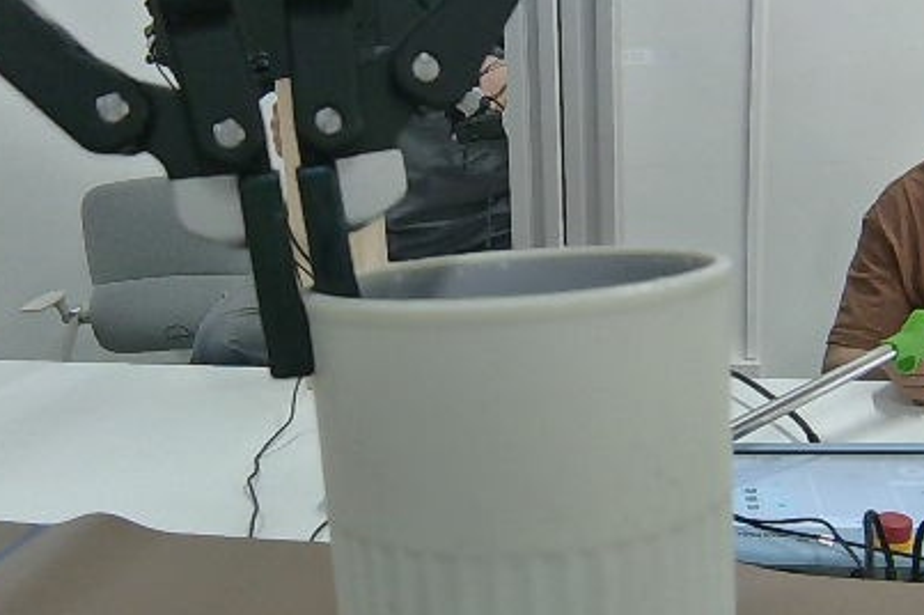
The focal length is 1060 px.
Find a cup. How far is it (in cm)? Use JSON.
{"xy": [523, 405], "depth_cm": 13.9}
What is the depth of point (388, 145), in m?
0.161
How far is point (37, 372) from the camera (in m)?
1.531
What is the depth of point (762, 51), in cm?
238.4
